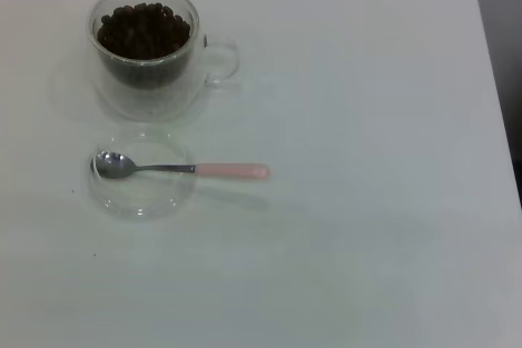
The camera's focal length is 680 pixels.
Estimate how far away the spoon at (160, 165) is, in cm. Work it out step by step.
True size ≈ 13.9 cm
Endpoints: (91, 165), (264, 165)
Size in pixels = 264 − 91 = 173 px
Distance from the camera = focal length × true size ÷ size in pixels = 680 × 13.9 ÷ 173 = 54.6 cm
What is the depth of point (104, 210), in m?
0.529
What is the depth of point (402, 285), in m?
0.507
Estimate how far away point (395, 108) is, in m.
0.586
